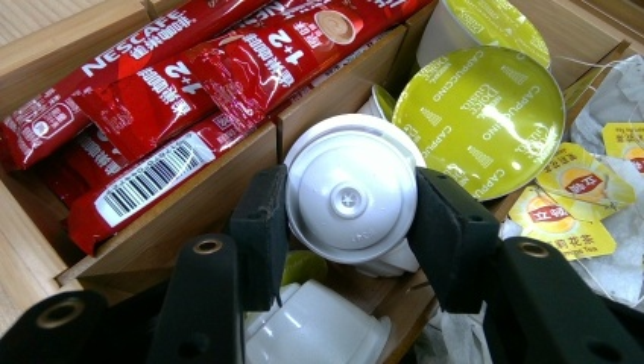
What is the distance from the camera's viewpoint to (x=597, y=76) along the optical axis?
0.435ft

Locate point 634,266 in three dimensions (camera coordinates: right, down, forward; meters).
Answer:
(0.104, 0.028, 0.110)

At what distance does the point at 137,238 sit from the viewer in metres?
0.087

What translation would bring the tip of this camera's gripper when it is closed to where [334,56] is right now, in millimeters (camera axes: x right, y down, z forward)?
(-4, -50, 2)

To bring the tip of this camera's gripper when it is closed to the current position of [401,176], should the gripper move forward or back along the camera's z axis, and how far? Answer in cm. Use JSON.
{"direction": "back", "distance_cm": 2.2}

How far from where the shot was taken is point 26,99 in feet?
0.357

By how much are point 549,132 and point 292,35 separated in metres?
0.088

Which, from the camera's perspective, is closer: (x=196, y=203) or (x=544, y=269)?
(x=544, y=269)

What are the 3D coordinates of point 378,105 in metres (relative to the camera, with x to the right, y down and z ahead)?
(0.023, -0.030, 0.130)

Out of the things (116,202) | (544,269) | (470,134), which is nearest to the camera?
(544,269)

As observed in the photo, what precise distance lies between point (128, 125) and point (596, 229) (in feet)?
0.522

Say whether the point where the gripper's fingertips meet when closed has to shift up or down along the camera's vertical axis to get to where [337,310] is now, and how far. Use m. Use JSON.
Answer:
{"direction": "down", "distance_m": 0.031}

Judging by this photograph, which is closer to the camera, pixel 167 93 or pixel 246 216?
pixel 246 216

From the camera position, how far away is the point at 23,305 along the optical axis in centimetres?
7.7

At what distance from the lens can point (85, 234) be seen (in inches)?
3.27

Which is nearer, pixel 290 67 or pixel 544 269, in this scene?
pixel 544 269

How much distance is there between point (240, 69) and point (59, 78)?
0.067 m

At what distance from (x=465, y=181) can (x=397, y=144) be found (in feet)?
0.093

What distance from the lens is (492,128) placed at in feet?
0.353

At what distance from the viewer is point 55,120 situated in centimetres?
10.0

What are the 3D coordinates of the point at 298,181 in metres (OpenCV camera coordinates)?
(-0.006, 0.000, 0.093)

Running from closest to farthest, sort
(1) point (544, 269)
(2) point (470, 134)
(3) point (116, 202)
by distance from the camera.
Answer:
(1) point (544, 269) < (3) point (116, 202) < (2) point (470, 134)

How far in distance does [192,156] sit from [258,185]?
0.021 meters

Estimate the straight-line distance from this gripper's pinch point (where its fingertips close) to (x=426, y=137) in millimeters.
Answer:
35

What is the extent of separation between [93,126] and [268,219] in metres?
0.093

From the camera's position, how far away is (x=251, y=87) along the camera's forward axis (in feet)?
0.326

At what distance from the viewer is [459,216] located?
72 mm
